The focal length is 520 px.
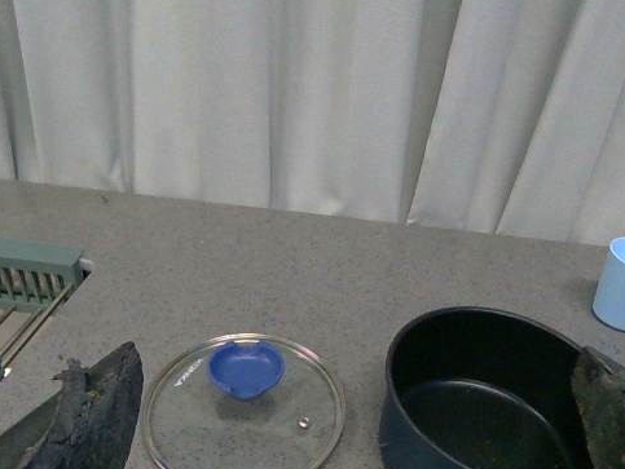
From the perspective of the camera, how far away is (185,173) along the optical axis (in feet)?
2.430

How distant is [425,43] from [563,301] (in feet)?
1.135

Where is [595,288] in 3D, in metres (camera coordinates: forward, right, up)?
(0.630, 0.347, -0.067)

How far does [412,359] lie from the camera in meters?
0.432

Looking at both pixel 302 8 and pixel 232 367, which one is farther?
pixel 302 8

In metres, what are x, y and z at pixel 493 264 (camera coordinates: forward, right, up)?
(0.662, 0.232, -0.039)

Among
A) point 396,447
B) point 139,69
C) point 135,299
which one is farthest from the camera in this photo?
point 139,69

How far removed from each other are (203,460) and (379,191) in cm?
44.1

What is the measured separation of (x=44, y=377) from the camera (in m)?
0.449

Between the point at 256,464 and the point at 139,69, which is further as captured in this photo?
the point at 139,69

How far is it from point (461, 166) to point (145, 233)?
42.1 centimetres

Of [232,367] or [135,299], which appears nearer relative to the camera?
[232,367]

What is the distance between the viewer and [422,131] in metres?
0.677

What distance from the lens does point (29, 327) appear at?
1.925 ft

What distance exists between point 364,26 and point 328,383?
1.334 feet

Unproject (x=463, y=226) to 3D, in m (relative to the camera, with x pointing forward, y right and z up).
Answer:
(0.737, 0.214, 0.010)

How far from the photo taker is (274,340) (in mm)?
501

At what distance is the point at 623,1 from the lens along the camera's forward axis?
564 millimetres

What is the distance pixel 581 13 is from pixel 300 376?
1.592 ft

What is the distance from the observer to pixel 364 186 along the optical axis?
28.17 inches

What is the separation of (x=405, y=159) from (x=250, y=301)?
28.8 centimetres

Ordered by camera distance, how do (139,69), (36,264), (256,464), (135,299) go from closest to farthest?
(256,464) < (135,299) < (36,264) < (139,69)

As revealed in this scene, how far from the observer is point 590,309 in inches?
23.37
